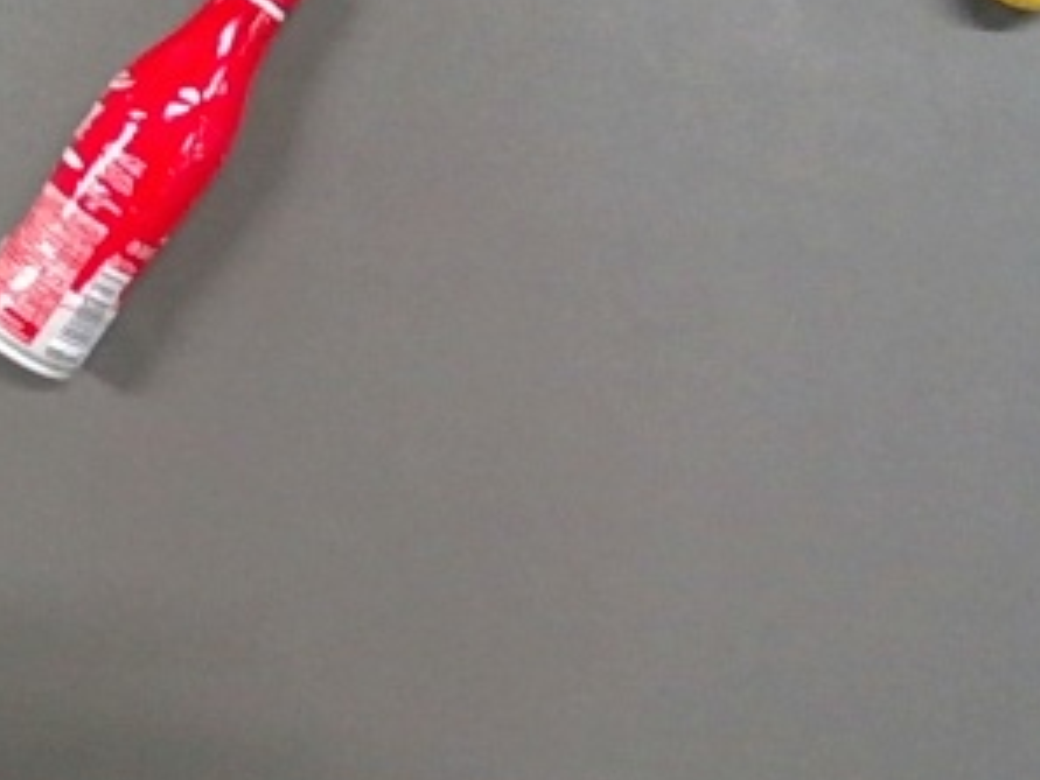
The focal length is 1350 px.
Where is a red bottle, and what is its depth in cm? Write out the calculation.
Location: (152, 145)
Edge pixels: (89, 112), (200, 191)
Size in pixels = √((200 − 89)² + (191 − 112)²) = 136 px
True size ≈ 5.0 cm
Distance from the camera = focal length × true size ÷ size in pixels = 1350 × 5.0 ÷ 136 = 49.6 cm
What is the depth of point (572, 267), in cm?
55.6
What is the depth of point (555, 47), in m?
0.545
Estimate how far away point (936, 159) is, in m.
0.545
